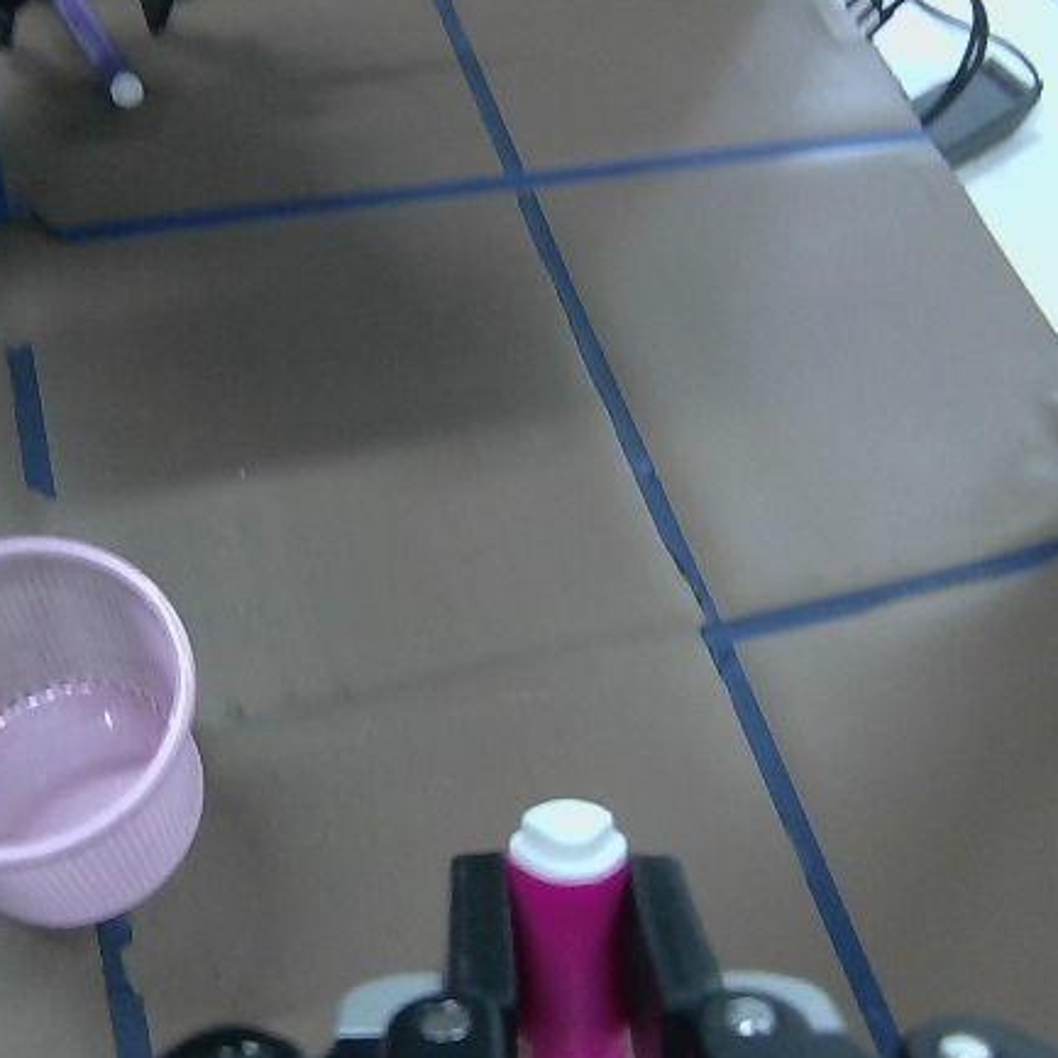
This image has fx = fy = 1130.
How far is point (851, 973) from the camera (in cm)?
39.0
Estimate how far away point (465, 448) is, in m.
0.473
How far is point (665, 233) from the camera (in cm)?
55.3
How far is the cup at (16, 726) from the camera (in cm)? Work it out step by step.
Real size ≈ 11.2 cm
Opposite edges: (2, 541), (31, 921)
Size in the image = √((31 - 2)² + (921 - 541)²) = 381 px
Depth = focal length × real size / size in the image = 1130 × 11.2 / 381 = 33.2 cm
